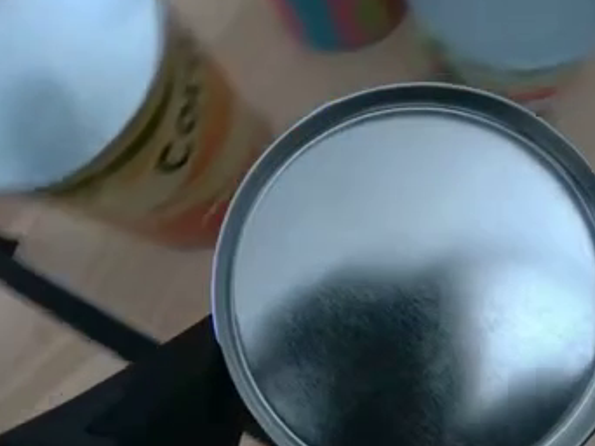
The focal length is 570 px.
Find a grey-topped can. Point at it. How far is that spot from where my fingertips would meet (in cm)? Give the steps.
Where the fingertips would meet: pixel (424, 338), depth ~ 11.0 cm
Grey-topped can: pixel (425, 288), depth ~ 8.7 cm
Ahead = object depth - fingertip depth = 8.7 - 11.0 = -2.3 cm
Right of the fingertips ~ -0.2 cm
Down from the fingertips ~ -1.2 cm
Distance = sqrt(ahead**2 + right**2 + down**2) = sqrt((-2.3)**2 + (-0.2)**2 + (-1.2)**2) = 2.6 cm
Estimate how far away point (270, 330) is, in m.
0.09
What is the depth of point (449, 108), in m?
0.09
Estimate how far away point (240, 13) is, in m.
0.23
